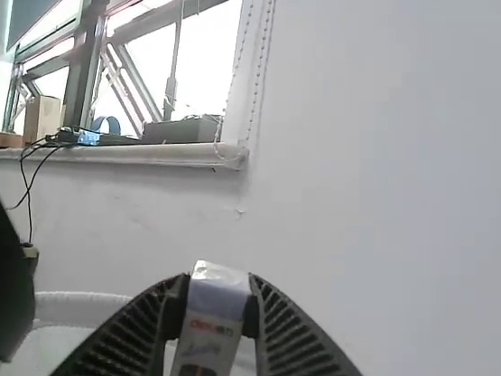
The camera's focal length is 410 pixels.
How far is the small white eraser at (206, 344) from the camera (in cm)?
12.0
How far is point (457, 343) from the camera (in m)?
0.341
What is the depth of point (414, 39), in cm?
38.9
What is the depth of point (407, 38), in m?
0.394
